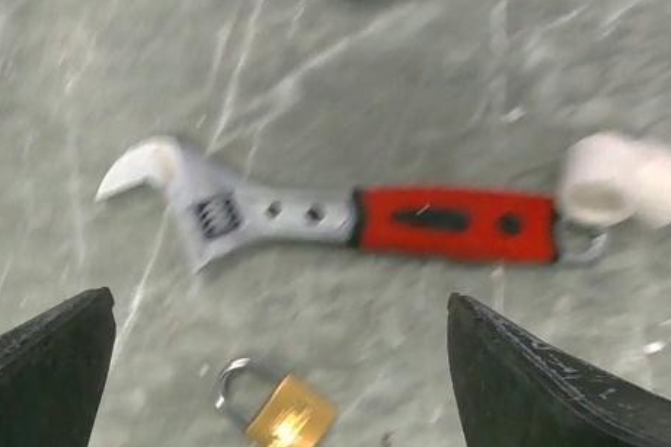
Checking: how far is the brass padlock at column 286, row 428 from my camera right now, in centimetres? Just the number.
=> 30.3
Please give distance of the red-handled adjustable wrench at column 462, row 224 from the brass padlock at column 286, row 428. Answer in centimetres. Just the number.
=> 13.1
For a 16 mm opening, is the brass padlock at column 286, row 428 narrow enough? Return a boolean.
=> False
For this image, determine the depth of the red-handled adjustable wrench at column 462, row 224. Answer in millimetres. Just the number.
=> 311
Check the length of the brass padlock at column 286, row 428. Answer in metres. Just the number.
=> 0.058
